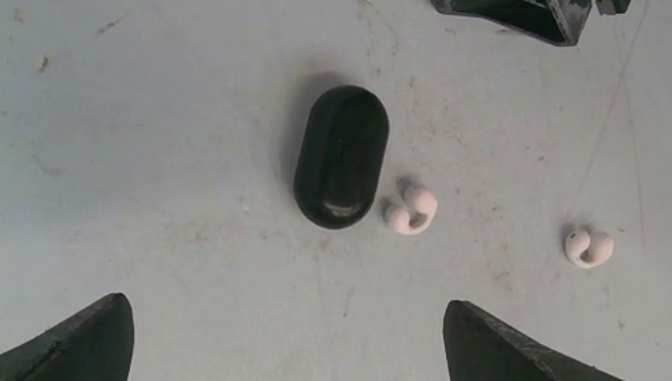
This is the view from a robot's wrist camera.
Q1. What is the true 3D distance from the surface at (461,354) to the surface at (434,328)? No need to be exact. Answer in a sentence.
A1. The distance is about 0.19 m.

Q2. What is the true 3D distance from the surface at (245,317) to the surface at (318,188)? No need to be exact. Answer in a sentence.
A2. The distance is about 0.07 m.

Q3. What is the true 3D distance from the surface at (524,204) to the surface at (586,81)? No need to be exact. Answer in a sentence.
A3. The distance is about 0.09 m.

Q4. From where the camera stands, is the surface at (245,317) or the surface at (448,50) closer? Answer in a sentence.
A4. The surface at (245,317) is the nearer one.

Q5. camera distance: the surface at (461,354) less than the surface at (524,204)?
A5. Yes

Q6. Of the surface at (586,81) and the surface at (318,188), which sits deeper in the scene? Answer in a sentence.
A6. The surface at (586,81) is the more distant one.

